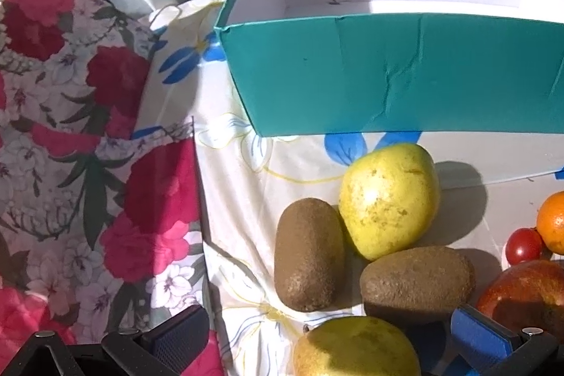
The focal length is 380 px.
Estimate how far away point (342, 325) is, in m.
0.185
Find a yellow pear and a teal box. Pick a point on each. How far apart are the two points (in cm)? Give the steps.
Yellow pear: at (391, 189), depth ≈ 20.6 cm
Teal box: at (354, 23), depth ≈ 20.5 cm
Offset in the image plane ≈ 10.1 cm
Depth offset = 20.6 − 20.5 = 0.1 cm
Straight-line distance = √(offset in the image plane² + depth offset²) = √(10.1² + 0.1²) = 10.1 cm
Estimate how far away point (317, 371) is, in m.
0.171
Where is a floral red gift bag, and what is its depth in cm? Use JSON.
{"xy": [65, 225], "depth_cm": 25.8}
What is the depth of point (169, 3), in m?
0.449
